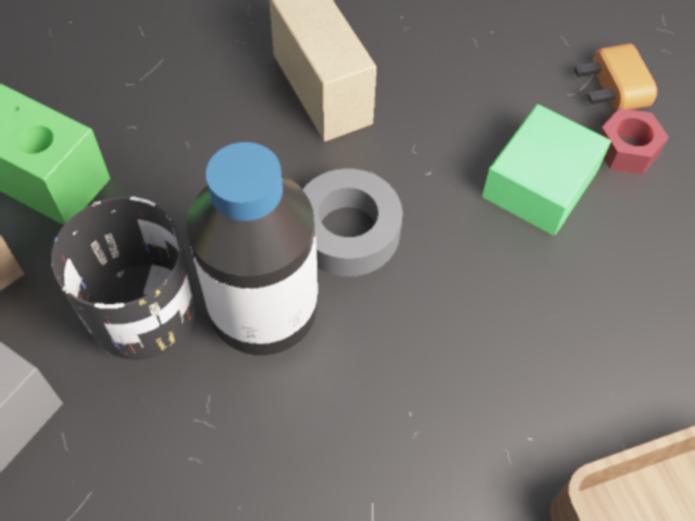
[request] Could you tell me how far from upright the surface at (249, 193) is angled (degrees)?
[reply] ~89°
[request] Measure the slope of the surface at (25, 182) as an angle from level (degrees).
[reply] ~90°
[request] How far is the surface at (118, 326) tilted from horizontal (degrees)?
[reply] ~89°
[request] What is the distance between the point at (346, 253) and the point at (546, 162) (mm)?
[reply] ~120mm
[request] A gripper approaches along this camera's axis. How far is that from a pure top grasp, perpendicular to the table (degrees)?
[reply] ~30°
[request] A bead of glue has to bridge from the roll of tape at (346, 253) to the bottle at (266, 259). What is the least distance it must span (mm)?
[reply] ~8mm
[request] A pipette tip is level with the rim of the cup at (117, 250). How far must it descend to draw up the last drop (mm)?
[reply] ~59mm
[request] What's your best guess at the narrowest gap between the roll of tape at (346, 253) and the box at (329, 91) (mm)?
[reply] ~35mm
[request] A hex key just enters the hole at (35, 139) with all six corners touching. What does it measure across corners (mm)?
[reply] ~19mm
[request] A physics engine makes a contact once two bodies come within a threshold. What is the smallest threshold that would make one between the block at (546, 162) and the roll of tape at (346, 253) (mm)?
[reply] ~51mm
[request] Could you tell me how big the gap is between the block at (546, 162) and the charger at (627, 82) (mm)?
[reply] ~37mm
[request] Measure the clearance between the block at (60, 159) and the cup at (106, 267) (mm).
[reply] ~40mm
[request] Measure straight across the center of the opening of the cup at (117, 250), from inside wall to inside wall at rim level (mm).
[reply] ~57mm
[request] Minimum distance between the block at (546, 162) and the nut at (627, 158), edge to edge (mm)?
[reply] ~8mm
